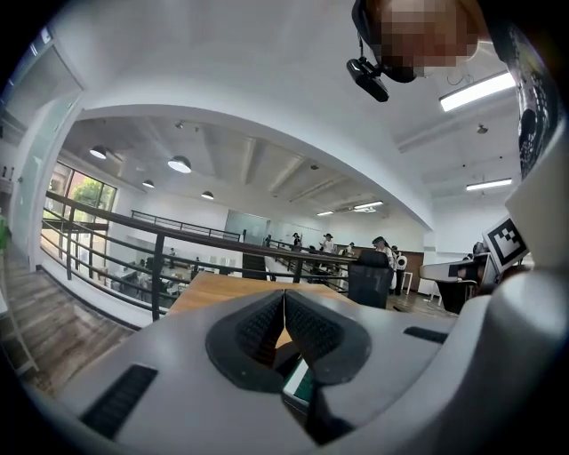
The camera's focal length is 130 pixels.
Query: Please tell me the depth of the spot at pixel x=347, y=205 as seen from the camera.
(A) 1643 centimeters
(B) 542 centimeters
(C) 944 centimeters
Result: (B)
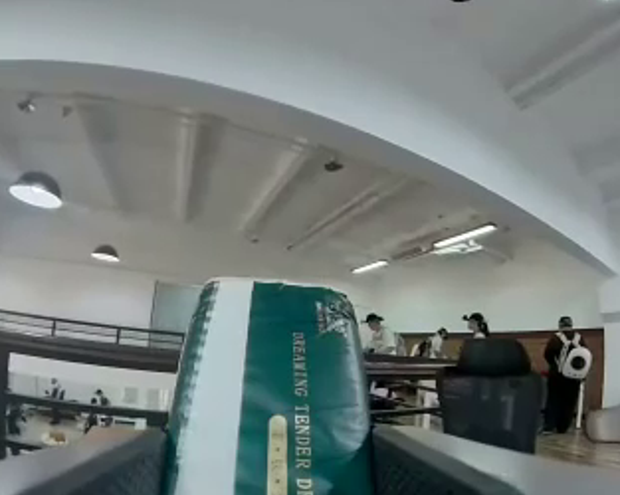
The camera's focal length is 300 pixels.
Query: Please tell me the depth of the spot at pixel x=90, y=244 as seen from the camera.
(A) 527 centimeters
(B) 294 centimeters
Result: (A)
